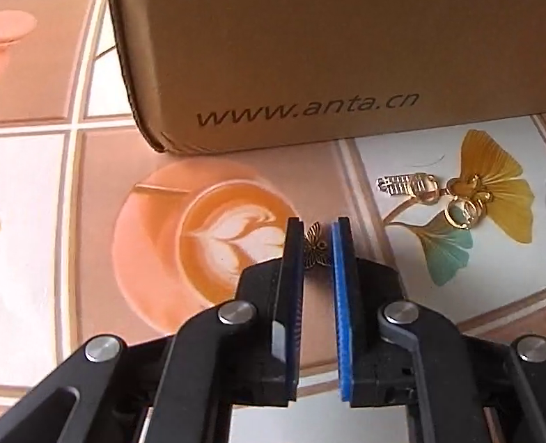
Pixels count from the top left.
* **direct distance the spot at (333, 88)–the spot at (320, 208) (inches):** 1.6
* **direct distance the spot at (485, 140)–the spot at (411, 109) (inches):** 1.7
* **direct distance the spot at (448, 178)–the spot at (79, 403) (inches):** 5.5
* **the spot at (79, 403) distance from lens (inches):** 2.5
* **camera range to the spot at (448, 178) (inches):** 6.0
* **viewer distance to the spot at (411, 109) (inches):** 5.7
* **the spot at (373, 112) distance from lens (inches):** 5.6
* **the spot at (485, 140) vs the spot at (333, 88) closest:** spot at (333, 88)
